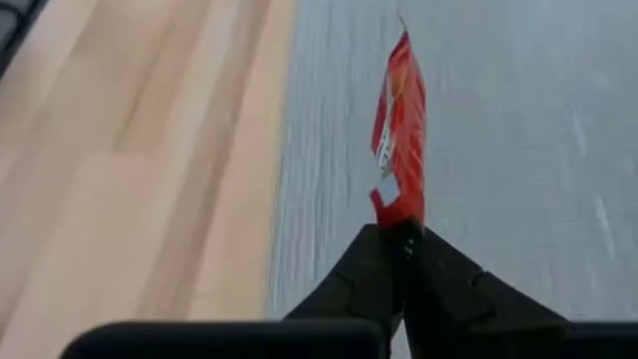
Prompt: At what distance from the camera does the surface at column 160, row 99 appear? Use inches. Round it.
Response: 11

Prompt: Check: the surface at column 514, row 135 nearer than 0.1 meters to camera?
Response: No.

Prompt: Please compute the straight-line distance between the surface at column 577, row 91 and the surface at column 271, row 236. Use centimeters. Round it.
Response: 19

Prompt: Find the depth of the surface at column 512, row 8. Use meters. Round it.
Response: 0.27

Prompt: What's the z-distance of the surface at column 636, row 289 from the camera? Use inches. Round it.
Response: 7

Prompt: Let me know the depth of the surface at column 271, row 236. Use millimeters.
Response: 228

